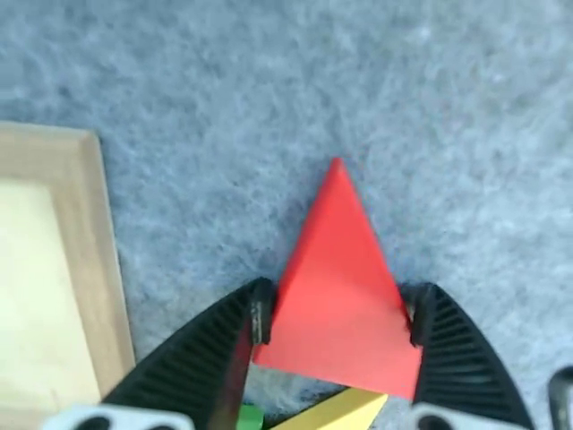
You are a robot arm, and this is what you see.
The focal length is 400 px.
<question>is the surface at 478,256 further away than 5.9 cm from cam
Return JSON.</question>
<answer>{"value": true}</answer>
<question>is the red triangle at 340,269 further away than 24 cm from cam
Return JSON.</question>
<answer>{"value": false}</answer>
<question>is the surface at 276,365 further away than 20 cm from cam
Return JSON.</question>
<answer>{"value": false}</answer>
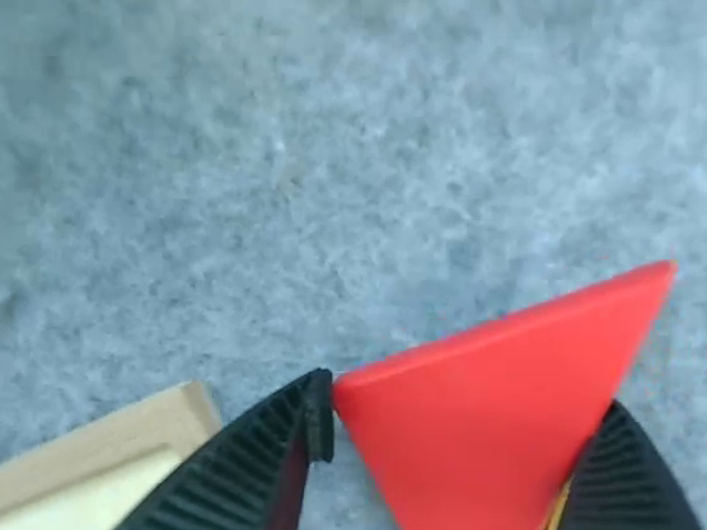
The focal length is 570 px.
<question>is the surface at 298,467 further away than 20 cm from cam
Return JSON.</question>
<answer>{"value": false}</answer>
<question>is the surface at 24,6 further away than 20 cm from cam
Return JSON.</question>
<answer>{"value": false}</answer>
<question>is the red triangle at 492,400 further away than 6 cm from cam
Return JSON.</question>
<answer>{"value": true}</answer>
